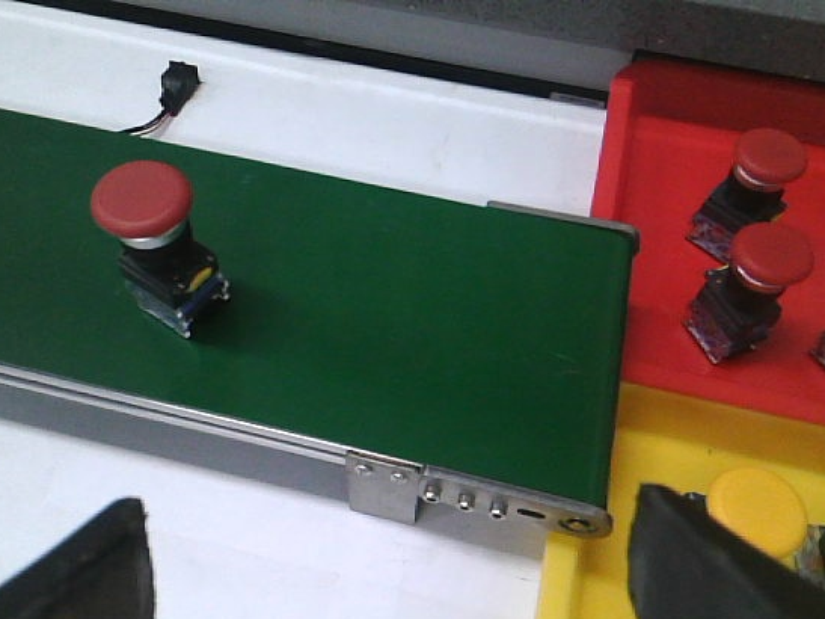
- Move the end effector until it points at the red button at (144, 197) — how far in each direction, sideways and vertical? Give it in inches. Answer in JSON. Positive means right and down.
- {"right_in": -4.0, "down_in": -0.9}
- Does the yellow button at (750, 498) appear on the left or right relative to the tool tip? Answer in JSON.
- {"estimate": "right"}
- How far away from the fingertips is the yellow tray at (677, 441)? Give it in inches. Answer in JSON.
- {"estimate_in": 12.1}
